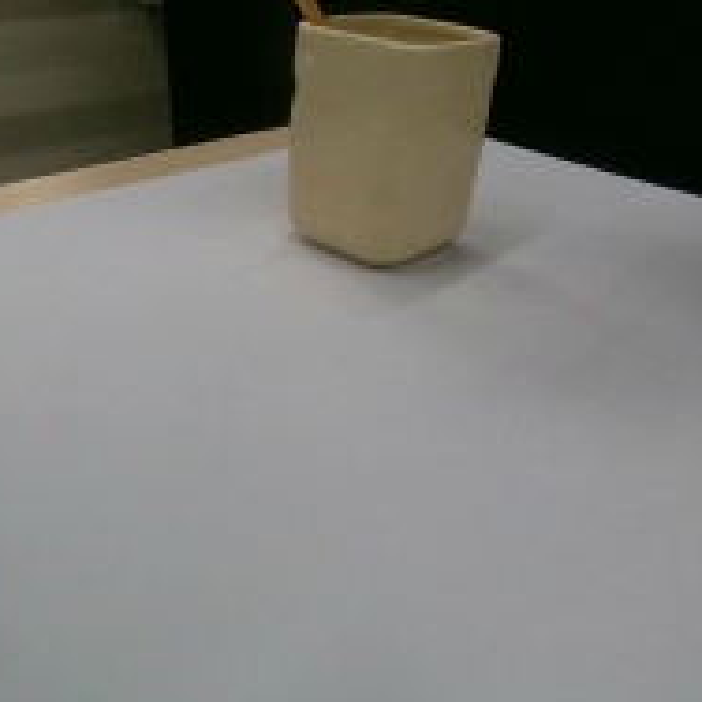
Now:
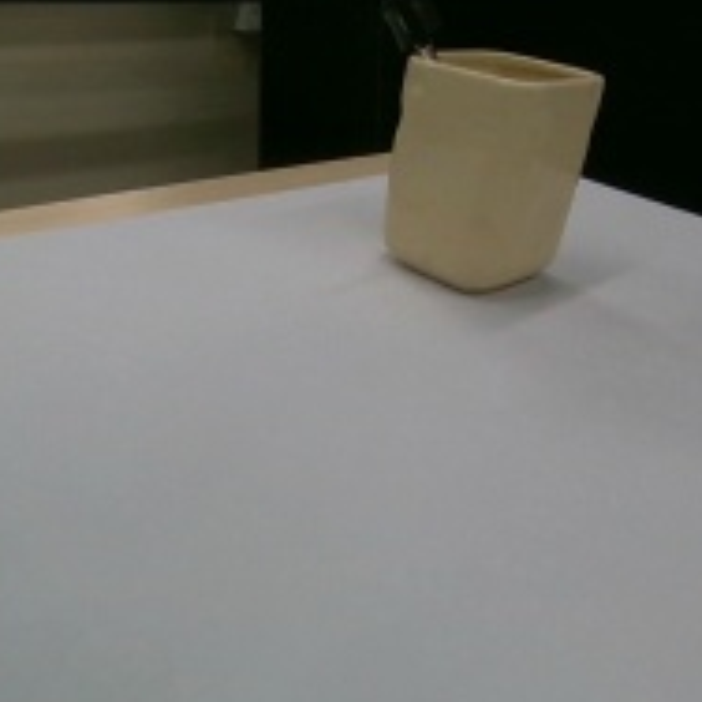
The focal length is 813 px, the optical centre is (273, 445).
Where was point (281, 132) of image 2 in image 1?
[194, 107]
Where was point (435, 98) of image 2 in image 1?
[327, 66]
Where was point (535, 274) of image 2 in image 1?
[446, 244]
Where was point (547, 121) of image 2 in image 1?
[444, 84]
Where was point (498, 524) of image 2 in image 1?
[415, 514]
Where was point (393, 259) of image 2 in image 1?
[301, 237]
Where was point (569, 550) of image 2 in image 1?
[489, 536]
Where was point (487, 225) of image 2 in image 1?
[392, 197]
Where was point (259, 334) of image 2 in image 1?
[161, 326]
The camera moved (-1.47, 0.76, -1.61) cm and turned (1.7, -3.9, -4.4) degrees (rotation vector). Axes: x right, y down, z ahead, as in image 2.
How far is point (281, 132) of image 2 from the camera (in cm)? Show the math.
In image 1: (194, 107)
Lens distortion: small
With the camera's turn undone = (194, 107) rotated by (-1.7, 3.9, 4.4) degrees = (275, 133)
Disparity in x = 275 - 281 = -6 px, too small to triangulate
Depth ~ 147.6 cm
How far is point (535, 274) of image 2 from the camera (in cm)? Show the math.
In image 1: (446, 244)
Lens distortion: small
With the camera's turn undone = (446, 244) rotated by (-1.7, 3.9, 4.4) degrees = (518, 282)
Disparity in x = 518 - 535 = -17 px
Pixels from centre = 518 - 273 = 245 px
Depth = (focal length * move right - pixels from centre * move ahead) / disparity = (813 * (-1.47) - 245 * (-1.61)) / (-17) = (-1195.11 - (-394.45)) / (-17) = -800.66 / (-17) = 47.1 cm
